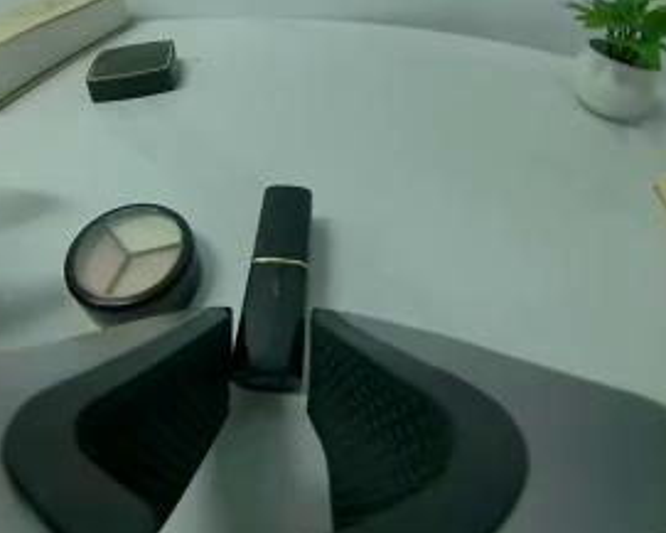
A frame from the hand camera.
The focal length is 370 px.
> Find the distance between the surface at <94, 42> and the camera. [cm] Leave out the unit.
27.7
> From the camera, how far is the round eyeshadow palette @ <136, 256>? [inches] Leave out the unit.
5.0
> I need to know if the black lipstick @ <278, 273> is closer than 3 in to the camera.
no
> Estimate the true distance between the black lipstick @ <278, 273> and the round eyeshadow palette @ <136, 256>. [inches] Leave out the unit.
2.1
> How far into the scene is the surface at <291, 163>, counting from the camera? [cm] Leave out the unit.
18.5
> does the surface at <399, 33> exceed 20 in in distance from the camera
no
